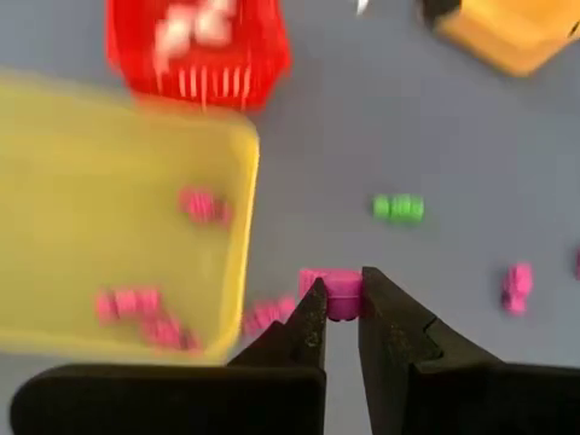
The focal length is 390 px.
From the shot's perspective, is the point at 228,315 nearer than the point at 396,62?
Yes

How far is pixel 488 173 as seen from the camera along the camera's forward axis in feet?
1.073

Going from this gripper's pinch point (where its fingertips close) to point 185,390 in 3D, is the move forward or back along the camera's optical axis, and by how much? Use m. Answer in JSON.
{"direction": "back", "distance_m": 0.075}

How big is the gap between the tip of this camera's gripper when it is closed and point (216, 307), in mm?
138

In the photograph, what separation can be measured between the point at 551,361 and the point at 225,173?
254mm

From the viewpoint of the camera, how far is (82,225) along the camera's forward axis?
23.7cm

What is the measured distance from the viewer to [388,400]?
2.50 inches

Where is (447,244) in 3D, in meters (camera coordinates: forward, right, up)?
(0.287, 0.116, -0.020)

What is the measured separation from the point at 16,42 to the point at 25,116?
116mm

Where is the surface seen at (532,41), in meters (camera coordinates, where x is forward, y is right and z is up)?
(0.351, 0.218, 0.158)

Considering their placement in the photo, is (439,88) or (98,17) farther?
(439,88)

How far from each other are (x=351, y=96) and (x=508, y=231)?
16.7 cm

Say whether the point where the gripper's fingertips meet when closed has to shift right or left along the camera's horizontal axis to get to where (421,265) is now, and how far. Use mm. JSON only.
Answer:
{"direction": "right", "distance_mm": 82}

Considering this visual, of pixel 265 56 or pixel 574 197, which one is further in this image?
pixel 574 197

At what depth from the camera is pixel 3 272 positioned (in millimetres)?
216

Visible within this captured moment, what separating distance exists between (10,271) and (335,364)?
0.194 m

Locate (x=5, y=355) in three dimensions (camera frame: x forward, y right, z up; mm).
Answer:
(200, -148, -72)

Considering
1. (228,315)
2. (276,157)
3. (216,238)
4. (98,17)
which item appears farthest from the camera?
(98,17)

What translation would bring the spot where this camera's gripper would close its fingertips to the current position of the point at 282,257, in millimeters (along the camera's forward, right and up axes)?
(147, -15, -6)

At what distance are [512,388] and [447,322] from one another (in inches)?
9.78

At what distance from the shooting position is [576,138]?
14.56 inches

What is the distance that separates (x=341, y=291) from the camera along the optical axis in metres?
0.092

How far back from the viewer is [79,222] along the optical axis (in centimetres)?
23.8

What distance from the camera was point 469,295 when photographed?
10.75 inches

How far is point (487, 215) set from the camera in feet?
1.008

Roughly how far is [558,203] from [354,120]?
0.187 metres

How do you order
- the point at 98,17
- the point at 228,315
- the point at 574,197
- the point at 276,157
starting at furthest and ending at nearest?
the point at 574,197 > the point at 98,17 > the point at 276,157 > the point at 228,315
